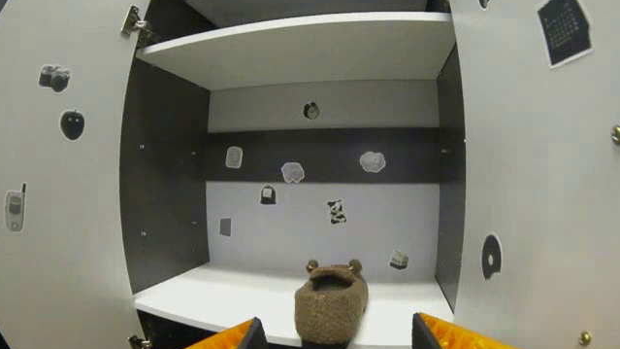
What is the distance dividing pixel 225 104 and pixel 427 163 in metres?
0.457

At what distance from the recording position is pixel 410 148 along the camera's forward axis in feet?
1.896

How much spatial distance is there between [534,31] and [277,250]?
2.033 ft

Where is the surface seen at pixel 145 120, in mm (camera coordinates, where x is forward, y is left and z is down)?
(468, 284, -104)

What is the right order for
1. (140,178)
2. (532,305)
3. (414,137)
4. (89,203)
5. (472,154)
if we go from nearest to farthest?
(532,305) < (472,154) < (89,203) < (140,178) < (414,137)

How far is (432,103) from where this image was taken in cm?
56.6

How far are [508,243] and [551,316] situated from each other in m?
0.080

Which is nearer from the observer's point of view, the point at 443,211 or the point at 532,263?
the point at 532,263

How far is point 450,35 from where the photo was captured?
1.195 ft

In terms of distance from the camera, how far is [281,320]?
39.6cm

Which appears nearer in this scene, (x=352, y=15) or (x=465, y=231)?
(x=465, y=231)

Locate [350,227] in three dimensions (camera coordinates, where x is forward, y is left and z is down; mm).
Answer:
(607, -81, 121)

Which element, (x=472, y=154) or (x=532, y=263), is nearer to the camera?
(x=532, y=263)

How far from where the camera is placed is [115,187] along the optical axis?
1.306 feet

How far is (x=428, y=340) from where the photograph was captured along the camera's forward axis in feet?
0.371

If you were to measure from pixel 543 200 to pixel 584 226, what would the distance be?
4.3 centimetres

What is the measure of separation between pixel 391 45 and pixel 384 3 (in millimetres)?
195

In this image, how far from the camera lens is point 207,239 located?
67.8 cm

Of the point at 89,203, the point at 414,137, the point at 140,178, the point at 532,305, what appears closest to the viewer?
the point at 532,305

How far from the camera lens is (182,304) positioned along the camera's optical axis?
427mm

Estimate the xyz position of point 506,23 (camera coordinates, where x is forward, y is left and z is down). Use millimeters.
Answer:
(160, -136, -121)

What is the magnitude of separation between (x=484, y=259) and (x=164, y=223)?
525 millimetres

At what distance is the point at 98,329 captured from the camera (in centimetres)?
31.6
